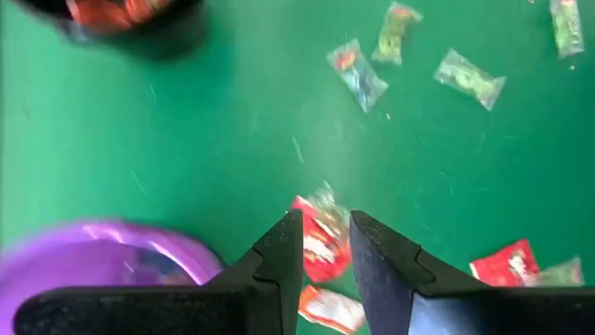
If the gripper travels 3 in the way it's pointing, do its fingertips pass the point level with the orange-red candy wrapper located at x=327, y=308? no
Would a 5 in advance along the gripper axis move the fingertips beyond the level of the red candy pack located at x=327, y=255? no
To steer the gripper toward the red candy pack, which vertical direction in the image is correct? down
